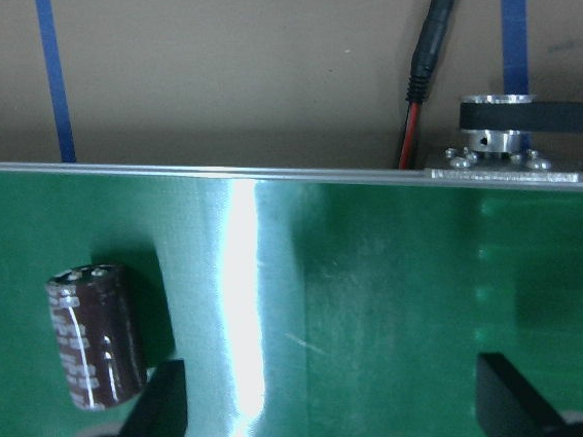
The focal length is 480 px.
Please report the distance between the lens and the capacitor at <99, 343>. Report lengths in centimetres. 19 cm
